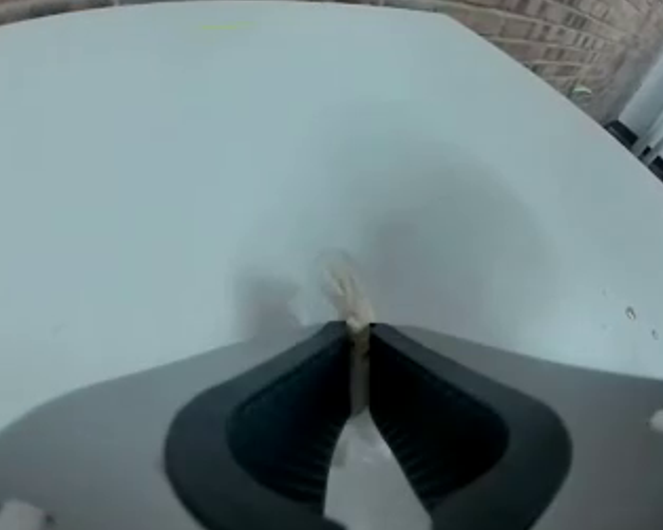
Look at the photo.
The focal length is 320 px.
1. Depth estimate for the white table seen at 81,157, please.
I'd estimate 14.3 cm.
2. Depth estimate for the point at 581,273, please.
I'd estimate 16.8 cm.
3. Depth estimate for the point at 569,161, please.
I'd estimate 23.1 cm.
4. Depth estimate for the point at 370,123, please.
I'd estimate 20.2 cm.
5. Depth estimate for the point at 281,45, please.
I'd estimate 23.6 cm.
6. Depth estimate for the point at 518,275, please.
I'd estimate 16.0 cm.
